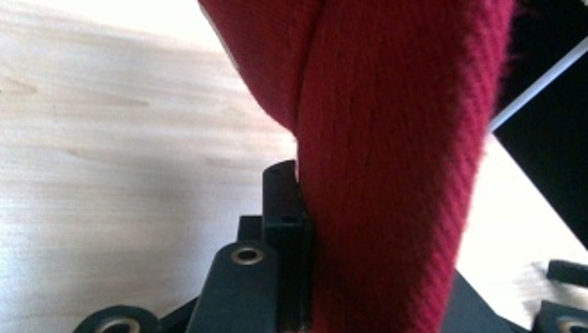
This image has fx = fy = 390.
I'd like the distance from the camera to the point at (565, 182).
The image puts the point at (565, 182) at a depth of 108.6 centimetres.
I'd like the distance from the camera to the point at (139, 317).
The image puts the point at (139, 317) at a depth of 5.8 centimetres.
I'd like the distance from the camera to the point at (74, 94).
The image puts the point at (74, 94) at a depth of 24.9 centimetres.
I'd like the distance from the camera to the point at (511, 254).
The image puts the point at (511, 254) at a depth of 43.2 centimetres.
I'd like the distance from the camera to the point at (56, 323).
The image puts the point at (56, 323) at a depth of 16.4 centimetres.
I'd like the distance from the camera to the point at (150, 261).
The image puts the point at (150, 261) at a depth of 20.6 centimetres.
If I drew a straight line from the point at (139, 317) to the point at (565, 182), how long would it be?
Measured point to point, the point at (139, 317) and the point at (565, 182) are 127.4 centimetres apart.
